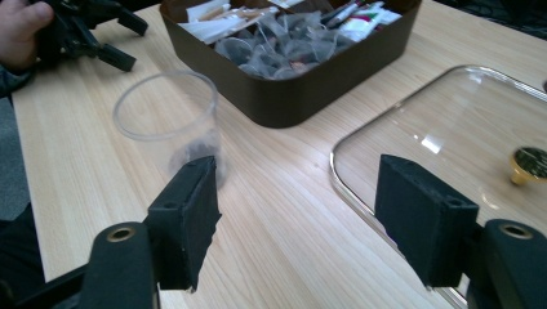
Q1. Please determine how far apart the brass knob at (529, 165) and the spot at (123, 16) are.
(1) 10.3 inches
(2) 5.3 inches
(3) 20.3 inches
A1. 3

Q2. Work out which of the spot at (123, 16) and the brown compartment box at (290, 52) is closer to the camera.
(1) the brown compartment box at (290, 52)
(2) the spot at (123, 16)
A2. 1

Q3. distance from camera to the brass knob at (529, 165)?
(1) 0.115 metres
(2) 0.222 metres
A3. 2

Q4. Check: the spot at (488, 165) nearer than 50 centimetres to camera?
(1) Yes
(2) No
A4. 1

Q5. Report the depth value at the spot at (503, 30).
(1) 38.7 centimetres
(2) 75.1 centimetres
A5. 1

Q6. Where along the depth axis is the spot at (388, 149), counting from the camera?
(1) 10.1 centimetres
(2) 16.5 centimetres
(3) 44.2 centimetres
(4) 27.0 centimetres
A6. 4

